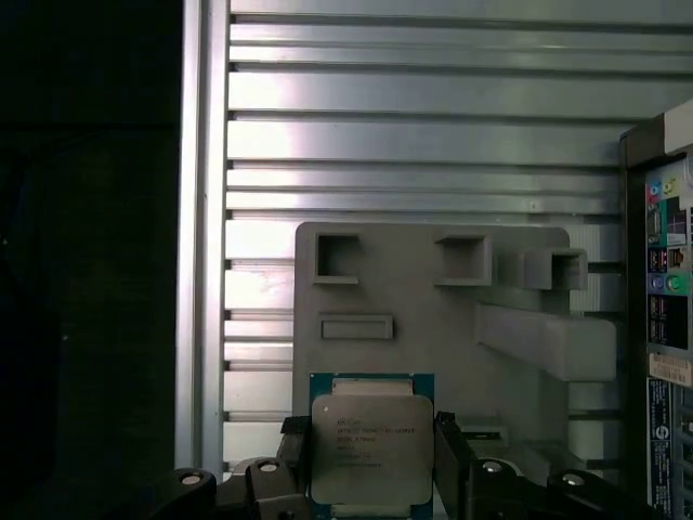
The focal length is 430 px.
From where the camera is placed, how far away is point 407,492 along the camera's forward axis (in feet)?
0.482

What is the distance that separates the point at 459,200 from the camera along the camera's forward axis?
347mm

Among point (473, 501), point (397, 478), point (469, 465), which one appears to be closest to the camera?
point (473, 501)

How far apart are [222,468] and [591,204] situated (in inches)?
14.39

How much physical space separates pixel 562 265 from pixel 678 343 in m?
0.093

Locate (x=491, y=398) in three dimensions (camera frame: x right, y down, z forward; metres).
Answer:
(0.115, 0.105, 0.336)

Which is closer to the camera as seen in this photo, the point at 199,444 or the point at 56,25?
the point at 199,444

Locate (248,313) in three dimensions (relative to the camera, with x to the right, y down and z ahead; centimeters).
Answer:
(-7.6, 3.9, 34.1)

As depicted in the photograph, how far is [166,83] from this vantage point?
117.6 centimetres

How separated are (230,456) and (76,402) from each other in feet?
3.452

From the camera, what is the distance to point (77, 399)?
1147 millimetres

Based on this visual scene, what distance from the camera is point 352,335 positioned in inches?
12.80

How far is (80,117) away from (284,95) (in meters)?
1.099

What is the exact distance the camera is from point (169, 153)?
1176mm

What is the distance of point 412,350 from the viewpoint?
335 mm

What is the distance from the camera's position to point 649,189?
326 mm

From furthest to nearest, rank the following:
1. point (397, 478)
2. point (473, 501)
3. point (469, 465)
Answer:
point (397, 478) > point (469, 465) > point (473, 501)

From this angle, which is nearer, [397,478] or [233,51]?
[397,478]

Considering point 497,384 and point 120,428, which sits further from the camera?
point 120,428

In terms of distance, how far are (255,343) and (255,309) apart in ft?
0.090

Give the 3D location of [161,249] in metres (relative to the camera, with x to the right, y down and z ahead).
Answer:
(-0.496, -0.040, 1.165)

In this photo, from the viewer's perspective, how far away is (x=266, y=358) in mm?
340

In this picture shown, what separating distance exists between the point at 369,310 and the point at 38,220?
1.201 m
